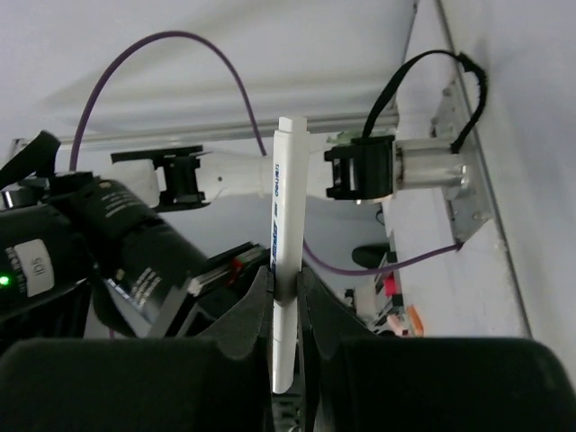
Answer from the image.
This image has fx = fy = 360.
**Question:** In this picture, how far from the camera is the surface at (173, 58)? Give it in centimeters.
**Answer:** 74.7 centimeters

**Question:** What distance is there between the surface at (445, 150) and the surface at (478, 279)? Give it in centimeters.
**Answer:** 16.1 centimeters

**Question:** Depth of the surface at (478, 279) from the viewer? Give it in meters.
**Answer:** 0.423 meters

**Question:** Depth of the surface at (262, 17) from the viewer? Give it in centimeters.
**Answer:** 66.5 centimeters

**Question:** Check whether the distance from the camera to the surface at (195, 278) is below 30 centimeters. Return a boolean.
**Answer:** true

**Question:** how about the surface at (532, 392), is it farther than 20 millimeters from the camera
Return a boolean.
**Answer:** true

